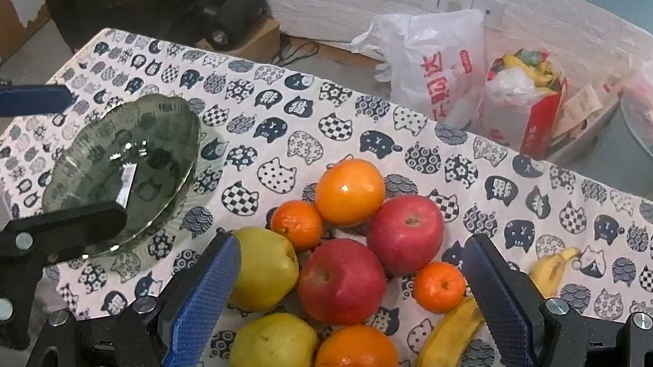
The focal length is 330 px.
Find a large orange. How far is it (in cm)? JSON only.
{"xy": [350, 192], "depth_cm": 28.8}
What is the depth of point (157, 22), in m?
0.777
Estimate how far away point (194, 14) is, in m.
0.880
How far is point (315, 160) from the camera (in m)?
0.363
